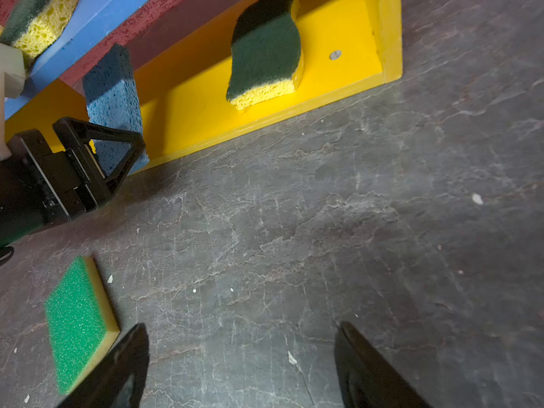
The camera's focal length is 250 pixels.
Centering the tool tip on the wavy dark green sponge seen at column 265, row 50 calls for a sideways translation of 2.4 centimeters to the right.
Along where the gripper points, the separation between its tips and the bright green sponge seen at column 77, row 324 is 11.1 centimeters.
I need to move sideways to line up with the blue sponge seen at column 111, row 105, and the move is 13.5 centimeters to the left.
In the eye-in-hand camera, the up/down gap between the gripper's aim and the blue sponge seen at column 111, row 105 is 4.9 centimeters up.
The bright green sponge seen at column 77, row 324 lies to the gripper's left.
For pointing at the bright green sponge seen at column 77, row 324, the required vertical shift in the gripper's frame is down.
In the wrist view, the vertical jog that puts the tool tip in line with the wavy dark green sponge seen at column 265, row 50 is 9.6 centimeters up.
